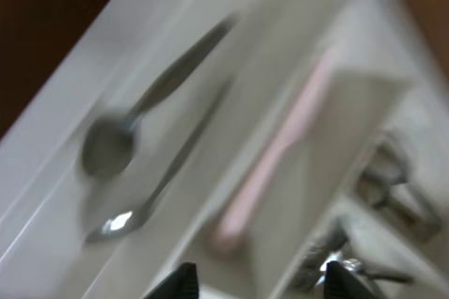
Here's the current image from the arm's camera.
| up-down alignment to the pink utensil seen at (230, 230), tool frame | down 6.3 centimeters |
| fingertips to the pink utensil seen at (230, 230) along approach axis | 10.7 centimeters |
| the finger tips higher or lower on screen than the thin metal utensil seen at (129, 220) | lower |
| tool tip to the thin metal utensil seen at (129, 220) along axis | 8.6 centimeters |
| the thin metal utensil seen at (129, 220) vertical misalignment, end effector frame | down 4.0 centimeters |
